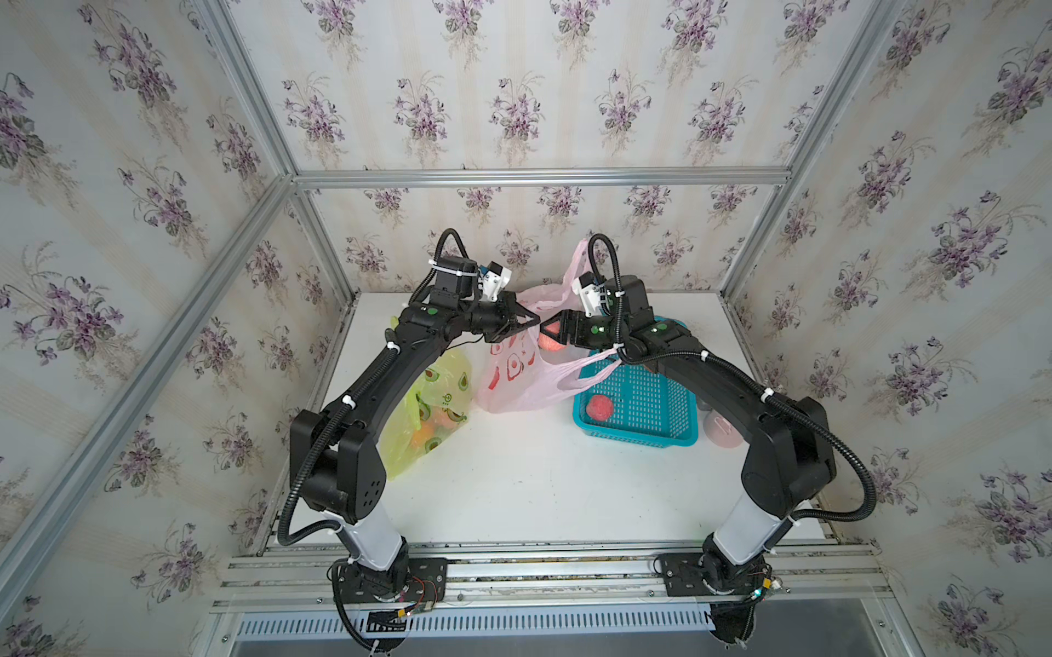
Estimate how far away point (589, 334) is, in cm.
74.0
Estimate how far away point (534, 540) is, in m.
0.791
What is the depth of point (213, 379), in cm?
73.9
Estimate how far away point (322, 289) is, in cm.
111.5
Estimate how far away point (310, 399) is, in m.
1.037
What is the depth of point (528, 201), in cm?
104.4
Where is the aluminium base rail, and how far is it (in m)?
(829, 600), 0.735 m
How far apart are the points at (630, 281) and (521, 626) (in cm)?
63.0
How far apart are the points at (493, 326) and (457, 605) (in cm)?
50.5
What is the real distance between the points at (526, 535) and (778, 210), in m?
0.983
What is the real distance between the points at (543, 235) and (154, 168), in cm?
79.5
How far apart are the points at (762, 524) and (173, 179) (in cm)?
104.1
